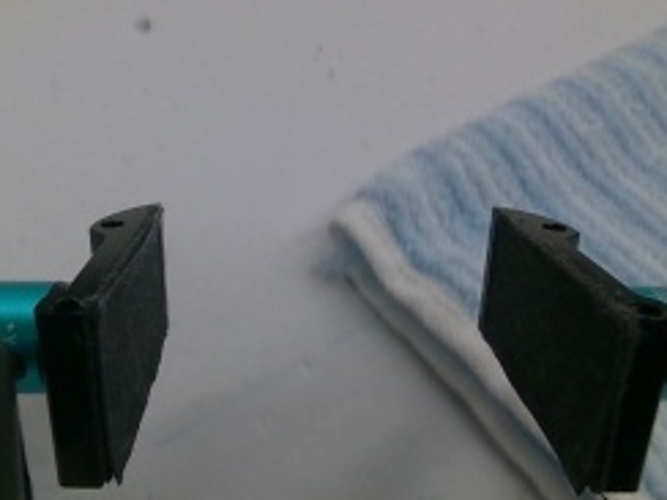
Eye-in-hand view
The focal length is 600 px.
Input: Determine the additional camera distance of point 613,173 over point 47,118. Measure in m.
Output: My estimate is 0.034 metres.
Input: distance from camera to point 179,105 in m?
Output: It's about 0.156 metres away.
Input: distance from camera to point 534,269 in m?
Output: Approximately 0.089 metres.
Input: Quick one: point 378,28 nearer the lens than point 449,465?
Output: no
